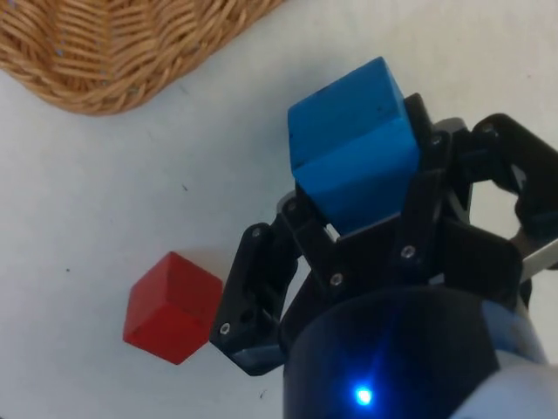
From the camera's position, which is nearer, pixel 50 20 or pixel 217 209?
pixel 50 20

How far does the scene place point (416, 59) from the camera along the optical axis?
12.08 inches

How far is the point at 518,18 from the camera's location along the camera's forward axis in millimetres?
296

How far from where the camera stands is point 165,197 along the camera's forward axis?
1.162ft

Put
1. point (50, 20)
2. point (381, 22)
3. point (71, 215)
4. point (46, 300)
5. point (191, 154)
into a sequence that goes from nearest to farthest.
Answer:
1. point (50, 20)
2. point (381, 22)
3. point (191, 154)
4. point (71, 215)
5. point (46, 300)

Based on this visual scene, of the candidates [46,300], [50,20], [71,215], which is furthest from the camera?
[46,300]

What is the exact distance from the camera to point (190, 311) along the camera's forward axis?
35.9 cm

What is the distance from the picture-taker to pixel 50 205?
351 mm

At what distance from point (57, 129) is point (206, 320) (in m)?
0.155

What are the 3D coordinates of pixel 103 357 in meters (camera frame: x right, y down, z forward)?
(-0.151, 0.118, 0.454)

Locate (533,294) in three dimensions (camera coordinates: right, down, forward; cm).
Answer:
(21.0, 6.3, 44.5)

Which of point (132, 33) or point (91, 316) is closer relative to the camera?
point (132, 33)

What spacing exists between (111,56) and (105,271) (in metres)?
0.189

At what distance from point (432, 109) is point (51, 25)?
21.6 cm

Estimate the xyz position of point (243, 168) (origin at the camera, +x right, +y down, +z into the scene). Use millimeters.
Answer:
(-24, -33, 344)

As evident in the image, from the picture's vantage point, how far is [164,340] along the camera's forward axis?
0.368 metres

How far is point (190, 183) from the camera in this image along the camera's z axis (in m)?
0.349

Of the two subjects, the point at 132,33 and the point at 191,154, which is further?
the point at 191,154

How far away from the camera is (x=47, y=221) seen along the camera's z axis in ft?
1.178

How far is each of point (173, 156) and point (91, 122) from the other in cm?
5.1

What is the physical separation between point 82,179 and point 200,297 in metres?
0.113

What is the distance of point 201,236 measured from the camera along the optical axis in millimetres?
378

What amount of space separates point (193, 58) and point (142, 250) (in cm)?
18.5
